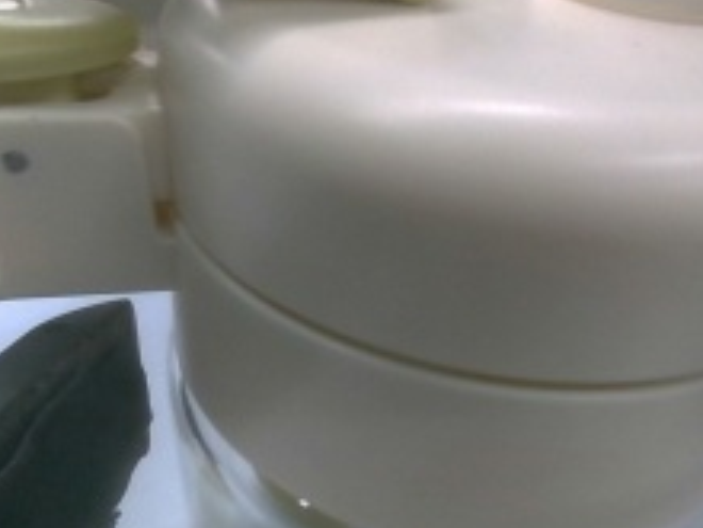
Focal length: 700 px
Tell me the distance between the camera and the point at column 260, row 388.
6.5 cm
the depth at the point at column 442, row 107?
4.9 cm
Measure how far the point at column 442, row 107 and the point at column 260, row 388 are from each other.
3.1 cm
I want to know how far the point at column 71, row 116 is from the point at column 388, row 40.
3.1 cm
